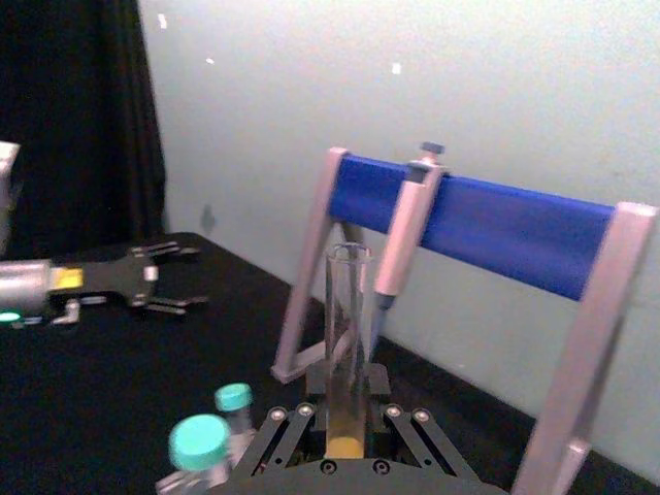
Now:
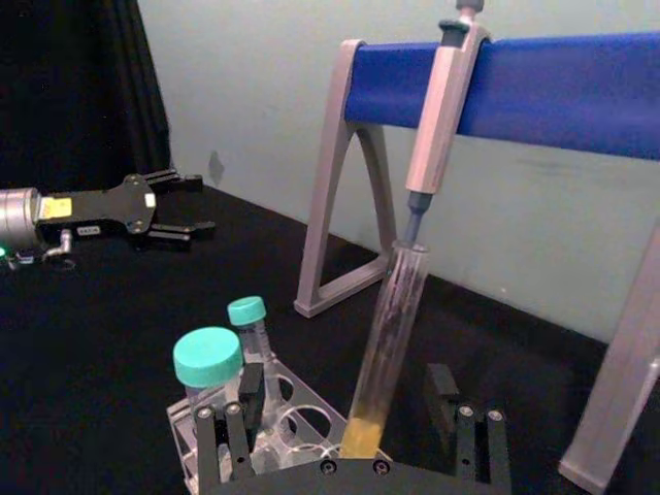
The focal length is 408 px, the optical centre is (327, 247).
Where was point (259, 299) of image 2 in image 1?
[245, 386]
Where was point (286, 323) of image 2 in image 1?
[266, 385]
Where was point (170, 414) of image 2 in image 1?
[159, 488]
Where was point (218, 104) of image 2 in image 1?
[215, 164]
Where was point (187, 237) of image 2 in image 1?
[182, 311]
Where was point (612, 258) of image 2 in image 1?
[550, 350]
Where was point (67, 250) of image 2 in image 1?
[74, 319]
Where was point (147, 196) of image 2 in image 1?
[150, 269]
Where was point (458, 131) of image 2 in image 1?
[420, 244]
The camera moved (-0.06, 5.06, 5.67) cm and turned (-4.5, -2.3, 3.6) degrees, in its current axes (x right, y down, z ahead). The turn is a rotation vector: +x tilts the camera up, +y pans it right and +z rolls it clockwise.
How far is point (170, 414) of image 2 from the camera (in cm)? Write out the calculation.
In image 1: (159, 488)
Lens distortion: small
Without the rotation = (159, 488) rotated by (4.5, 2.3, -3.6) degrees = (198, 452)
Parallax in y = 452 - 414 = 38 px
Pixels from centre = 452 - 247 = 205 px
Depth = (focal length · move down - pixels from centre · move ahead) / parallax = (408 · 5.06 - 205 · 5.67) / 38 = (2064.48 - 1162.35) / 38 = 902.13 / 38 = 23.7 cm
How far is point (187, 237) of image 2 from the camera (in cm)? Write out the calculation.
In image 1: (182, 311)
Lens distortion: small
Without the rotation = (182, 311) rotated by (4.5, 2.3, -3.6) degrees = (205, 286)
Parallax in y = 286 - 237 = 49 px
Pixels from centre = 286 - 247 = 39 px
Depth = (focal length · move down - pixels from centre · move ahead) / parallax = (408 · 5.06 - 39 · 5.67) / 49 = (2064.48 - 221.13) / 49 = 1843.35 / 49 = 37.6 cm
